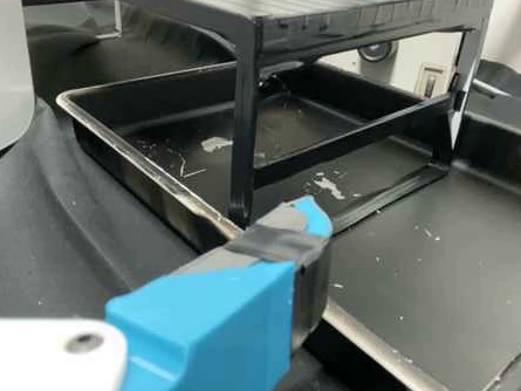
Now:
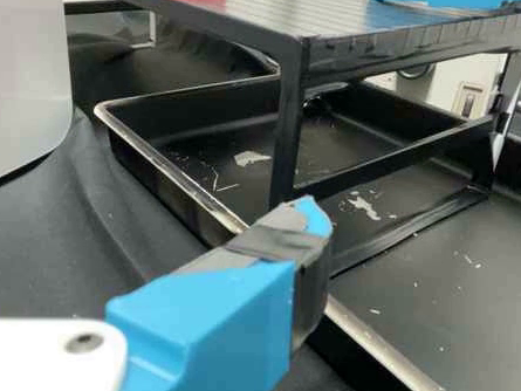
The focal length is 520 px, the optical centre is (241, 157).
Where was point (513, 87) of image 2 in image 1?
[468, 65]
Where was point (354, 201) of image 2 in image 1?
[319, 182]
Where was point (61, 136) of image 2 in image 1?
[23, 127]
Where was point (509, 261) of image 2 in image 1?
[467, 233]
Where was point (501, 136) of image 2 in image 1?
[459, 114]
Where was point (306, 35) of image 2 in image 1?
[259, 15]
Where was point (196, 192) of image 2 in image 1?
[160, 177]
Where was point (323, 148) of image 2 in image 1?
[287, 130]
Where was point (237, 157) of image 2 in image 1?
[204, 143]
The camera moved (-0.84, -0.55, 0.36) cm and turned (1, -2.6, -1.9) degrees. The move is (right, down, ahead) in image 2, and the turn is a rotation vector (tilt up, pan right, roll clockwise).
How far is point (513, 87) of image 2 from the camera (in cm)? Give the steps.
Match in image 1: (468, 65)
Lens distortion: too large to triangulate
Depth ≈ 40.6 cm
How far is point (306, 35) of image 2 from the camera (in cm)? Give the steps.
Match in image 1: (259, 15)
Lens distortion: small
Without the rotation = (259, 15) rotated by (-1, 2.6, 1.9) degrees = (287, 25)
Disparity in x = 287 - 306 = -19 px
Pixels from centre = 287 - 241 = 46 px
Depth = (focal length · move right - pixels from centre · move ahead) / disparity = (520 · (-0.84) - 46 · 0.36) / (-19) = (-436.8 - 16.56) / (-19) = -453.36 / (-19) = 23.9 cm
